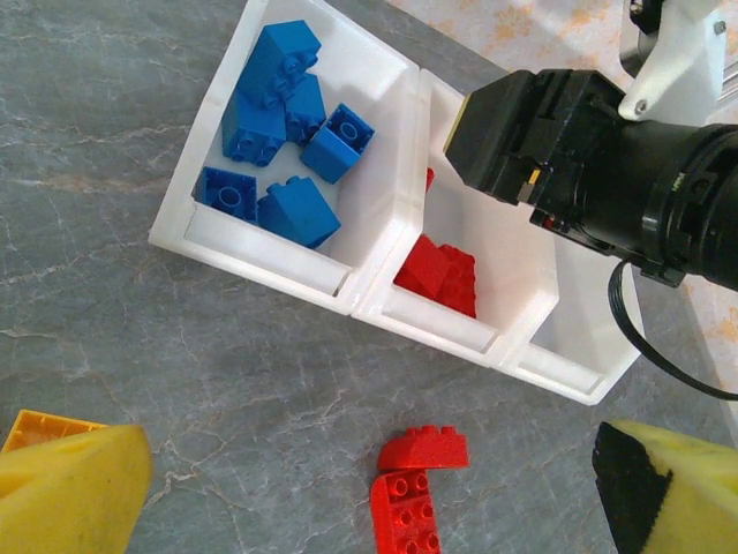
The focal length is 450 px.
The z-distance from the camera to the tray at pixel 345,293 is twenty-seven centimetres.
The front-to-back separation from the spot at 737,263 back to the spot at 190,140 is six centimetres.
The camera is separated from the spot at 641,35 by twenty centimetres.
